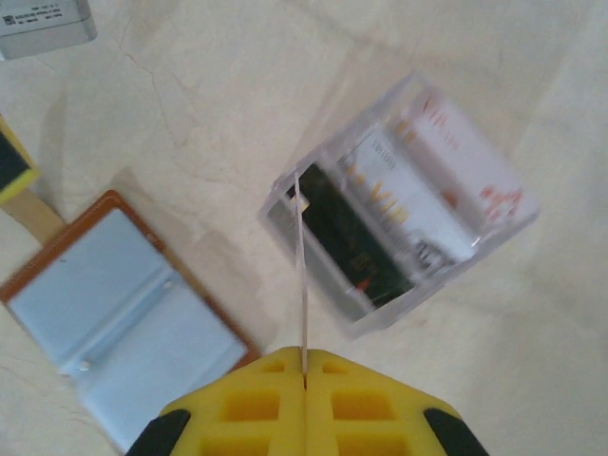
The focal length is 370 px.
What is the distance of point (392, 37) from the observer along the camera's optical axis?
0.910ft

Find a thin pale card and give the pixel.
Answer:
(301, 266)

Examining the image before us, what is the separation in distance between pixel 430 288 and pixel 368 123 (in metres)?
0.101

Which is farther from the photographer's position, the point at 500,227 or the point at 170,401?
the point at 170,401

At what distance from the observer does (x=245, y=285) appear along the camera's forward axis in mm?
250

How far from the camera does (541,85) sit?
0.270 metres

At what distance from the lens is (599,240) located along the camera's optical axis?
9.87 inches

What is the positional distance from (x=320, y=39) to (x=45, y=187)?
227 mm

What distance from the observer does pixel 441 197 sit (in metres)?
0.207

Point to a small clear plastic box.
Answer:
[446,270]

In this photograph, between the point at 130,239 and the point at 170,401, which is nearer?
the point at 170,401

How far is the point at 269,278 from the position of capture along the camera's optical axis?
25.1 cm

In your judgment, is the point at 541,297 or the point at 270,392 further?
the point at 541,297

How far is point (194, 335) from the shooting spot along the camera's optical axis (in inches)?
9.19

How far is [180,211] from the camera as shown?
259 millimetres

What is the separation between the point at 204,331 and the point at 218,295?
2.5 centimetres

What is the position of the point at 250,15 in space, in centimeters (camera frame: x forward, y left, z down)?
(28.2, 3.7, -16.3)

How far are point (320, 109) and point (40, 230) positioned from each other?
214 mm

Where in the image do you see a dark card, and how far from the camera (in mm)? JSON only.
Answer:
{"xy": [348, 242], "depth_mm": 217}

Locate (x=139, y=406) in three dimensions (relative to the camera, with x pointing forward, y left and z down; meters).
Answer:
(0.226, 0.098, 0.108)
